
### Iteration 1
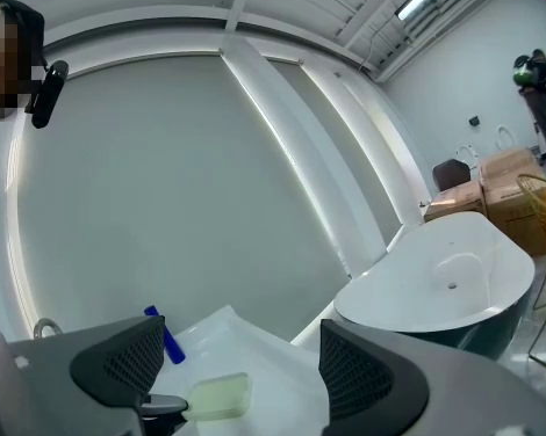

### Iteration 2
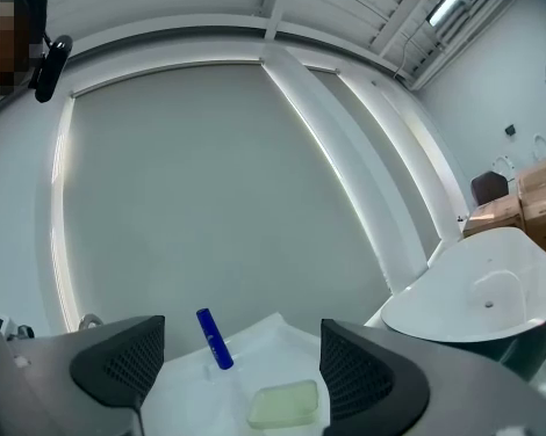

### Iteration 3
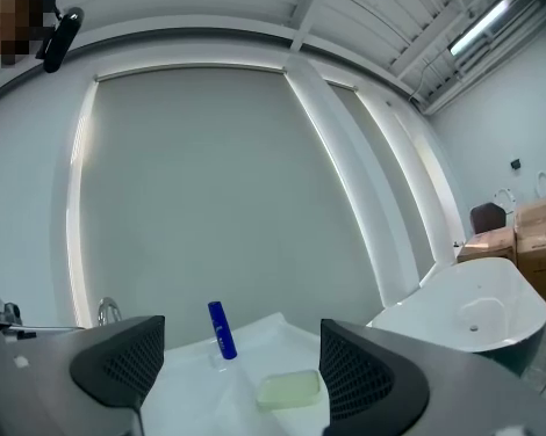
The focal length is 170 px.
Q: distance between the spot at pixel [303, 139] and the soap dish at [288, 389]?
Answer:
about 1.32 m
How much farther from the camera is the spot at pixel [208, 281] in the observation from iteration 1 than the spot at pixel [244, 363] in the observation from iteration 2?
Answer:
0.29 m
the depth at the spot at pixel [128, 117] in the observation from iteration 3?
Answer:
about 0.74 m
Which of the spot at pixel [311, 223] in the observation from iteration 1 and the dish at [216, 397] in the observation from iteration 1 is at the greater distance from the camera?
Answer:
the spot at pixel [311, 223] in the observation from iteration 1
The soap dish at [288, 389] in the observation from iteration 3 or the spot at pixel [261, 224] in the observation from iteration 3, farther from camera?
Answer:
the spot at pixel [261, 224] in the observation from iteration 3
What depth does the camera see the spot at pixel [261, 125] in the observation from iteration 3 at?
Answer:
about 1.10 m
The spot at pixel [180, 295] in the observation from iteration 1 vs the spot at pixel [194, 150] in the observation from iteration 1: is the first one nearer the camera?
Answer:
yes
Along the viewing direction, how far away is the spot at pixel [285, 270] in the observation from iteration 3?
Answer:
about 0.83 m
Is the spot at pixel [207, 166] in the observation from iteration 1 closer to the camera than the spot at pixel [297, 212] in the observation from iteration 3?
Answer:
yes
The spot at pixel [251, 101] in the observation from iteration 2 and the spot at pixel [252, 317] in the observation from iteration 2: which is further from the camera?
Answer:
the spot at pixel [251, 101] in the observation from iteration 2
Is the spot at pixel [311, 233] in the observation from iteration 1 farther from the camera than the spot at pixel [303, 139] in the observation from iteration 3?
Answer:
no
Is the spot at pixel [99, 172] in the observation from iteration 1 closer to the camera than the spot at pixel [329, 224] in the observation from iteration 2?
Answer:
yes
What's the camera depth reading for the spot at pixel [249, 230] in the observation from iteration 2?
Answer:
about 0.78 m
